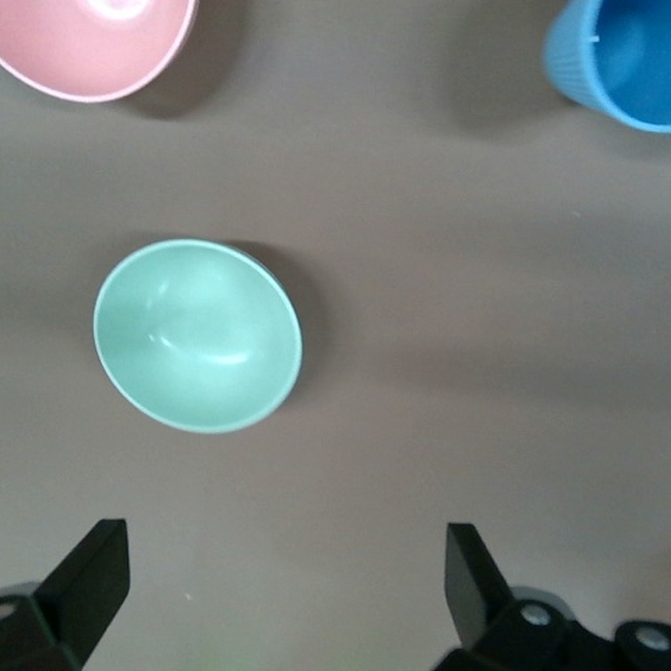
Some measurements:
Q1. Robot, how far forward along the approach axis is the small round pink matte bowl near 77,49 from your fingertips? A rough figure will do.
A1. 7 inches

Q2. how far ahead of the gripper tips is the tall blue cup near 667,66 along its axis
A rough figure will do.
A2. 6 inches

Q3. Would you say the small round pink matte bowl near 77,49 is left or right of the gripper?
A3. left

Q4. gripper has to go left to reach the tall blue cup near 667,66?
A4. no

